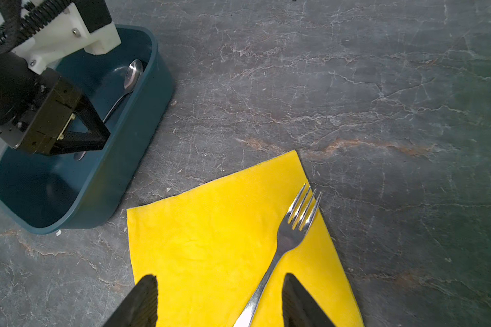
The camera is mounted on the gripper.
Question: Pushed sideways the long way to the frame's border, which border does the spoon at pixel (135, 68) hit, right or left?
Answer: right

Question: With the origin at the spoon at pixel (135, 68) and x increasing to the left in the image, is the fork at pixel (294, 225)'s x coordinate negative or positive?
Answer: negative

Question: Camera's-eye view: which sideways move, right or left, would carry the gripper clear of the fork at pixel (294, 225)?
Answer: left

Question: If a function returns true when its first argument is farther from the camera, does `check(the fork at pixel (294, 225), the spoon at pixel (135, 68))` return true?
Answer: no

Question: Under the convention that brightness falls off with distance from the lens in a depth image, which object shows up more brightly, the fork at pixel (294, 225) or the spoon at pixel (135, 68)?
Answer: the fork

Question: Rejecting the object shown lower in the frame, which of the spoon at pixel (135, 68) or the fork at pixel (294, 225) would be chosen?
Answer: the spoon

